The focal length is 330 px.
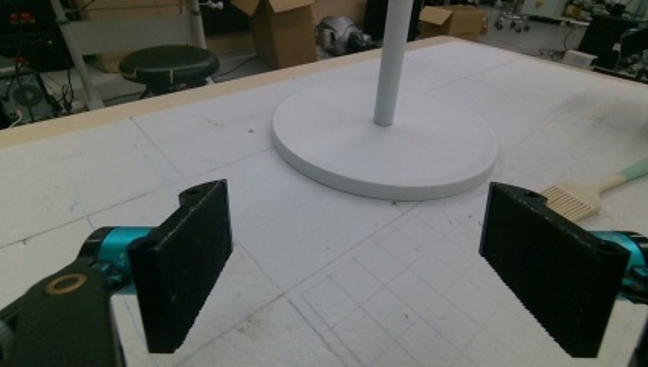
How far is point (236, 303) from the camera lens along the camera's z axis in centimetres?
15.9

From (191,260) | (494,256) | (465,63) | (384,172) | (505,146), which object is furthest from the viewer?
(465,63)

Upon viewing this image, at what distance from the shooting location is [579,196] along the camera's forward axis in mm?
240

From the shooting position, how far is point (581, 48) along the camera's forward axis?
8.742 feet

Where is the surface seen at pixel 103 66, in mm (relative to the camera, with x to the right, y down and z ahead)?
(-1373, -728, 2053)

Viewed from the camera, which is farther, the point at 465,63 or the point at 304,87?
the point at 465,63

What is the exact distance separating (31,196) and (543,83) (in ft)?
1.950

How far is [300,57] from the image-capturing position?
85.84 inches

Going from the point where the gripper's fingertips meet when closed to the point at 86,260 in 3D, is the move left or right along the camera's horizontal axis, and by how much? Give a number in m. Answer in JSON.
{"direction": "left", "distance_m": 0.062}

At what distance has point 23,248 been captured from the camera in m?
0.179

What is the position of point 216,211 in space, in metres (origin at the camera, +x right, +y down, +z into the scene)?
(-0.030, 0.008, 0.094)

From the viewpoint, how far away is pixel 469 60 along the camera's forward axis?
1.836ft

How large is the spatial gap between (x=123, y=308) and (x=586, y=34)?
3.520 metres

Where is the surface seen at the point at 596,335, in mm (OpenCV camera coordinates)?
(56, 31, 67)

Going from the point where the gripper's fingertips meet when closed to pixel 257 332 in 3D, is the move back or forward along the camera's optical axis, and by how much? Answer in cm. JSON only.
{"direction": "forward", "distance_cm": 3.5}

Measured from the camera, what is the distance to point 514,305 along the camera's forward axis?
167 mm

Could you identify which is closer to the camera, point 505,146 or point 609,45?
point 505,146

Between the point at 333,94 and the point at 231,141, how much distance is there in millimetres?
131

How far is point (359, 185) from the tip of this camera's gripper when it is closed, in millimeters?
121

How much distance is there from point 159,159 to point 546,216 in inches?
10.14

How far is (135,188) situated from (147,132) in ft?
0.291

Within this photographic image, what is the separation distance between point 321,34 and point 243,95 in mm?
2274

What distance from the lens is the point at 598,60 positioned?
102.53 inches

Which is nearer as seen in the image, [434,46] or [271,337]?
[271,337]

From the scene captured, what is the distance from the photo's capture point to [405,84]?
436 mm

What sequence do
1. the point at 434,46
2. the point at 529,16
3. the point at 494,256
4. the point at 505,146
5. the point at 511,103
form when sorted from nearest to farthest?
the point at 494,256
the point at 505,146
the point at 511,103
the point at 434,46
the point at 529,16

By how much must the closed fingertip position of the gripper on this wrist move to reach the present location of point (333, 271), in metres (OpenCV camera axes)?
(-0.005, 0.041, 0.067)
